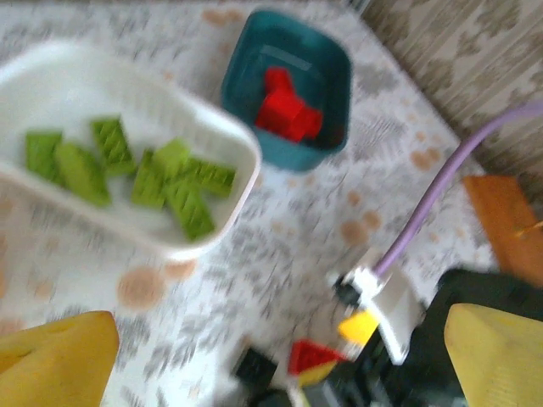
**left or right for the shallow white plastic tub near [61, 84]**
left

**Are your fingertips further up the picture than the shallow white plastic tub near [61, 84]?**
no

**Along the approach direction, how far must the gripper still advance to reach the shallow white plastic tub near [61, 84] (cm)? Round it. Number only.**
30

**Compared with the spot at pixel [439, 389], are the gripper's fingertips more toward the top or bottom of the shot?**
top

